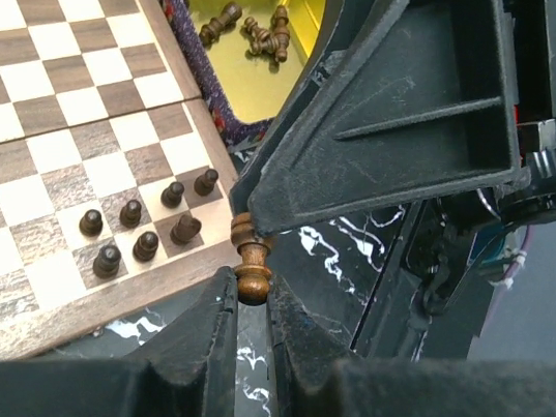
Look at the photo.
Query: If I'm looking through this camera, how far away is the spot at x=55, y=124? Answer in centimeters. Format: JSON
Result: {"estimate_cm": 32.4}
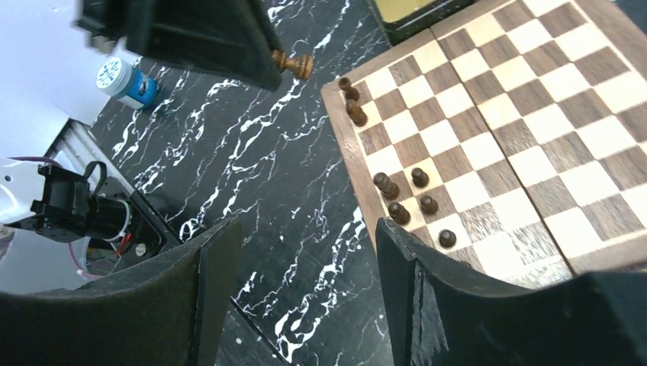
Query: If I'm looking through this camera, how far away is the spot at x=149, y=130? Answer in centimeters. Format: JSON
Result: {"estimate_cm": 56.6}
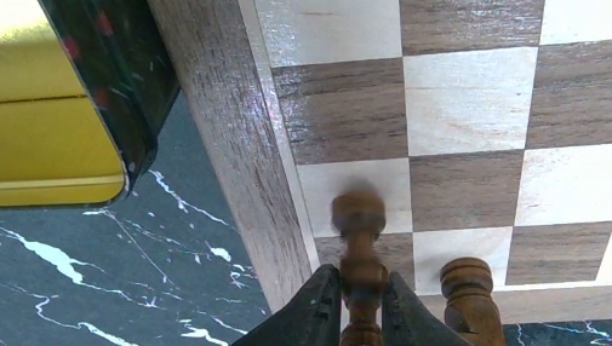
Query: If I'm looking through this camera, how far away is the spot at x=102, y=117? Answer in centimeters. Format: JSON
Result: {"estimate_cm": 10.3}
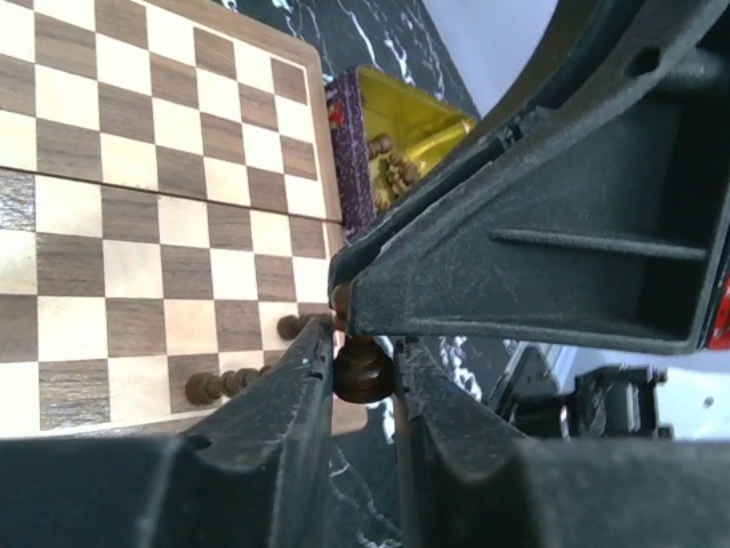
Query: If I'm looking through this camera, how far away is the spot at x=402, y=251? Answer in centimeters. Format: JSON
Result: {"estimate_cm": 12.2}
